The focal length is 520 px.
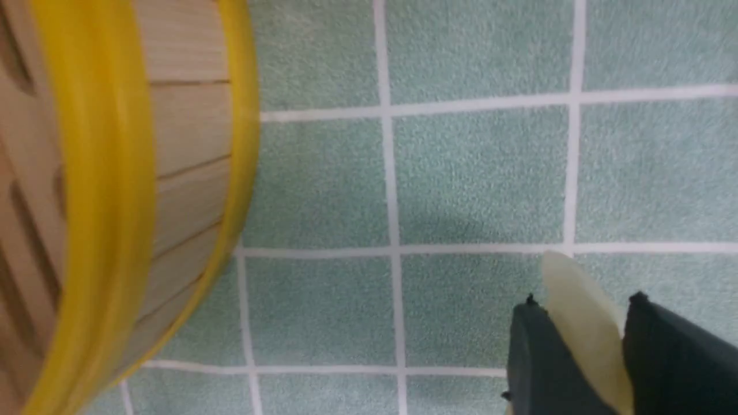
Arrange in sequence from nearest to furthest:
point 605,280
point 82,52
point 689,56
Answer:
1. point 82,52
2. point 689,56
3. point 605,280

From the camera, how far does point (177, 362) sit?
0.574 feet

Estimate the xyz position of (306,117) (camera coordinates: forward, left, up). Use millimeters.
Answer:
(145, 20, 28)

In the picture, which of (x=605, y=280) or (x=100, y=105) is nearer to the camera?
(x=100, y=105)

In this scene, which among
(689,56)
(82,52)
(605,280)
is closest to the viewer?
(82,52)

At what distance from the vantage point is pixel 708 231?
139mm

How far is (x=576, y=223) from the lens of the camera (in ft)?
0.470

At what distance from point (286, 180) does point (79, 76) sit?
0.072 meters

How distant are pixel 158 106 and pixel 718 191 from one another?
13.5cm

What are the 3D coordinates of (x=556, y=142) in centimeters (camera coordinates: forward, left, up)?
(13.7, -4.6, 2.0)

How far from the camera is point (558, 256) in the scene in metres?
0.146

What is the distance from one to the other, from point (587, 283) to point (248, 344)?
0.105 metres

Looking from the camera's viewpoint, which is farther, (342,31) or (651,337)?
(342,31)

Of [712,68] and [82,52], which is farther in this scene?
[712,68]

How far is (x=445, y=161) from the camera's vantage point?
0.470 ft

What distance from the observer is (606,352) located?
0.112 meters

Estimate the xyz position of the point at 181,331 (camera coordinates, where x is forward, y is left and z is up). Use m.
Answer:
(0.172, 0.065, -0.037)

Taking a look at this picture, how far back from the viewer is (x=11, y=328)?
149mm

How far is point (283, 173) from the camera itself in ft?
0.496

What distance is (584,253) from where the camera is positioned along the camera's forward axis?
0.145 meters

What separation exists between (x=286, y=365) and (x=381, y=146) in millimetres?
79

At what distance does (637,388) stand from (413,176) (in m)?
0.075

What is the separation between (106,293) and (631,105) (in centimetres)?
12.6
